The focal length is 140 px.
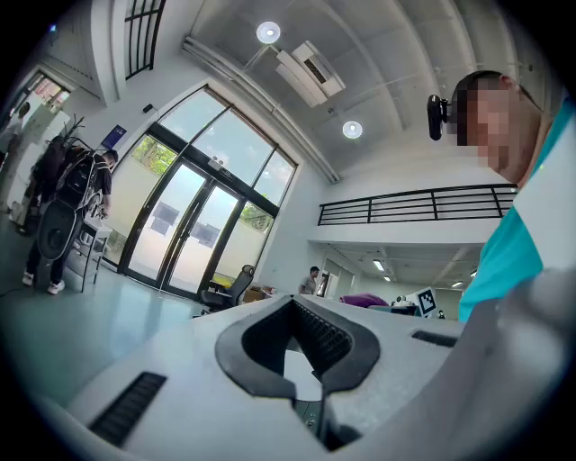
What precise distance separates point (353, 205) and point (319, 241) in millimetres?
1373

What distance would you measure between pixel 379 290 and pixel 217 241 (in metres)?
6.555

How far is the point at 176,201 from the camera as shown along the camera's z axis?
2095 millimetres

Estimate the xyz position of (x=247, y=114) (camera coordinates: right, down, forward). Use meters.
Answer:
(-1.097, -3.000, 2.895)

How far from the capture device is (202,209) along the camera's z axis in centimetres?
243.3

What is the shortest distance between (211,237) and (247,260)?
0.979 metres

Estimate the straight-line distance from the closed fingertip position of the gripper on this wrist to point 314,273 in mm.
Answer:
2912

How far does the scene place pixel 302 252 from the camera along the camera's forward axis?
12.390 ft

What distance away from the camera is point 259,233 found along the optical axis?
3282 millimetres

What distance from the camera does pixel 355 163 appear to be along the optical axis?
412.9 cm

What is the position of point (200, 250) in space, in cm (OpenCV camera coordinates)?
(-173.6, 44.2, 238.6)

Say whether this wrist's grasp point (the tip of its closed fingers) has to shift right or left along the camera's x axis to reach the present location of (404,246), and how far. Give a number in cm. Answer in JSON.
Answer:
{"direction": "right", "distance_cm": 233.3}

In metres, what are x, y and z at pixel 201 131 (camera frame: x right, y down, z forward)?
(-1.887, -2.103, 2.264)

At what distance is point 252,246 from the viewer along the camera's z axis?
10.246ft

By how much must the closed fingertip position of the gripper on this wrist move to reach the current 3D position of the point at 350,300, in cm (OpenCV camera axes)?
(15.4, 13.6, 20.5)

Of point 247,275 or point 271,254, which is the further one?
point 271,254

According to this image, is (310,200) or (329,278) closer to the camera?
(310,200)

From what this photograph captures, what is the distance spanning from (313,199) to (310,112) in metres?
2.722

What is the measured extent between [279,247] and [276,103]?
3.554 meters

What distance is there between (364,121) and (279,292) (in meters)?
5.301

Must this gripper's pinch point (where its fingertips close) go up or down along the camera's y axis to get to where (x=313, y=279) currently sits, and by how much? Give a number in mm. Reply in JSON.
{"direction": "down", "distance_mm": 1051}

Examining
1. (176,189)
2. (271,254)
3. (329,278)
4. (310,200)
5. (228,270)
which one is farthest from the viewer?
(329,278)

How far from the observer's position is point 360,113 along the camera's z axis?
2887 mm

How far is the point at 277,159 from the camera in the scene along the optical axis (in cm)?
371.7

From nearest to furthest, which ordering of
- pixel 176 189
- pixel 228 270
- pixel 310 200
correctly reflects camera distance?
pixel 176 189, pixel 228 270, pixel 310 200

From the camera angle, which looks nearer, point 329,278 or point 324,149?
point 324,149

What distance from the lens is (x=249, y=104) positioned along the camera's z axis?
2661 mm
